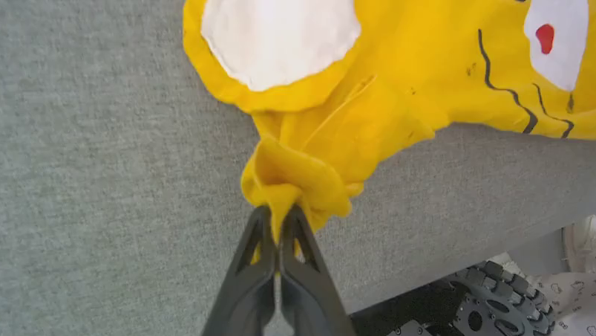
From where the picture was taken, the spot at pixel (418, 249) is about 21.7 cm away.
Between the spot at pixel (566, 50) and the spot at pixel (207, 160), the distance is 27.0 cm.
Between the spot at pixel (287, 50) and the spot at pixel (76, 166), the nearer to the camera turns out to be the spot at pixel (76, 166).
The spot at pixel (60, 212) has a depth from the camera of 12.6 cm.
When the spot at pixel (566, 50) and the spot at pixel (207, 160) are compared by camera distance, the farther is the spot at pixel (566, 50).
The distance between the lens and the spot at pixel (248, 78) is 14.8 cm.
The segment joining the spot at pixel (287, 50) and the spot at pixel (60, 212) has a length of 10.5 cm.
